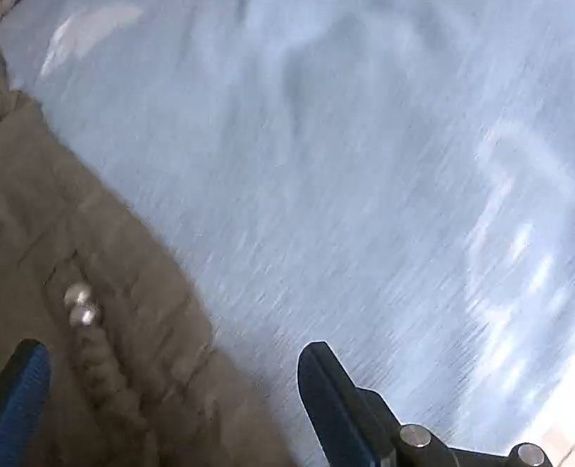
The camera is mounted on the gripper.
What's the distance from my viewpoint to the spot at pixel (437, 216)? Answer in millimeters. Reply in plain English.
Looking through the camera, the spot at pixel (437, 216) is about 160 millimeters away.
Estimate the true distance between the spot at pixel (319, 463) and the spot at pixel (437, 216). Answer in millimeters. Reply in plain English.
The real-world distance between the spot at pixel (319, 463) and the spot at pixel (437, 216) is approximately 99 millimeters.
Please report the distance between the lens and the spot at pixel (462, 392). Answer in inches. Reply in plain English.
From the viewpoint of this photo, the spot at pixel (462, 392) is 5.4 inches away.
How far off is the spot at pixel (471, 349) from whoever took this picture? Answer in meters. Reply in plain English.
The spot at pixel (471, 349) is at a depth of 0.141 meters.
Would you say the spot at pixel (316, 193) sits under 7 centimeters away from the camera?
no
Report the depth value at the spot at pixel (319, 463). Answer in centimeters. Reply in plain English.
From the lens, the spot at pixel (319, 463) is about 13.7 centimeters away.
